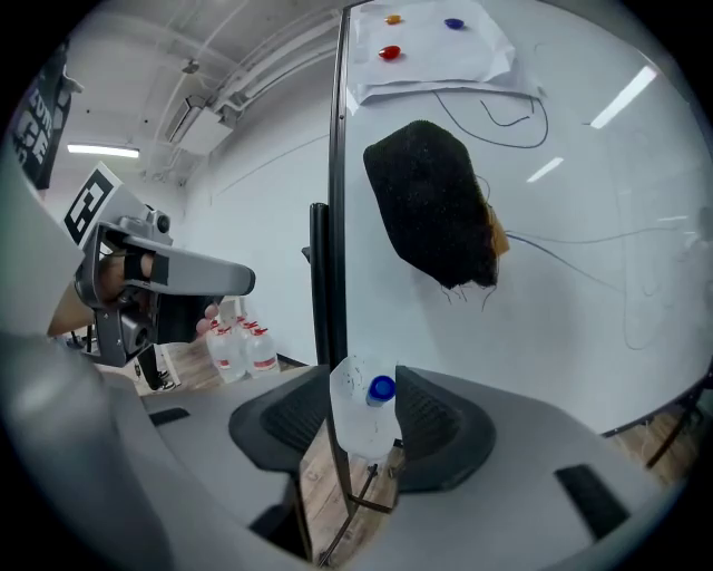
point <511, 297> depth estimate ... 5 in
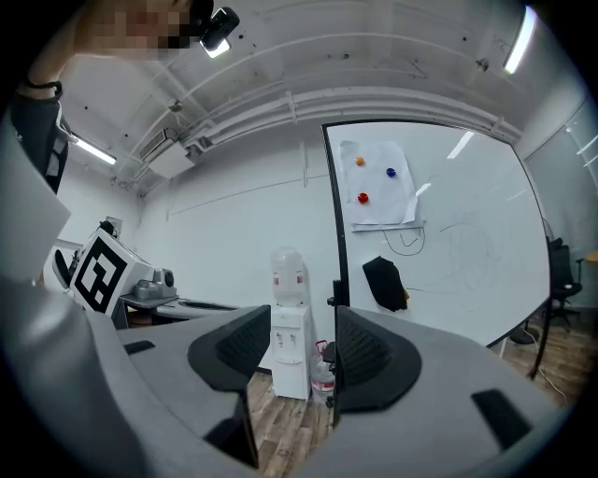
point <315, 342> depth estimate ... 43 in
